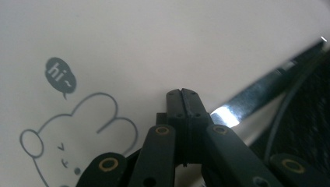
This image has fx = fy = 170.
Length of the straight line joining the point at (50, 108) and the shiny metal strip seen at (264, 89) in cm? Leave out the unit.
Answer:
15.0
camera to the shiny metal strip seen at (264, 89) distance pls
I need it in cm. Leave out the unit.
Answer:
11.2
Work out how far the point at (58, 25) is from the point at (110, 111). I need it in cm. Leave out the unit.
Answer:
8.1
